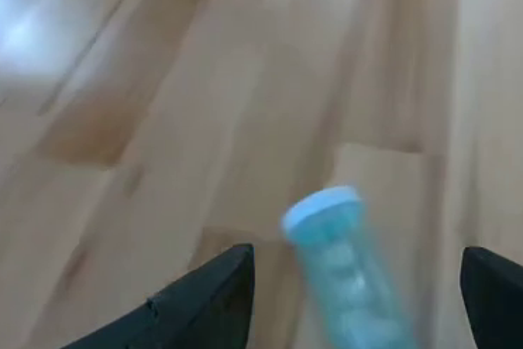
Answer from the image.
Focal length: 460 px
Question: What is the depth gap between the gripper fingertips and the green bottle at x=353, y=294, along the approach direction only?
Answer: 0.028 m.

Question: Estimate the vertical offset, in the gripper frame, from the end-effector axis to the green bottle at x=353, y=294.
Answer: Down by 0.025 m.

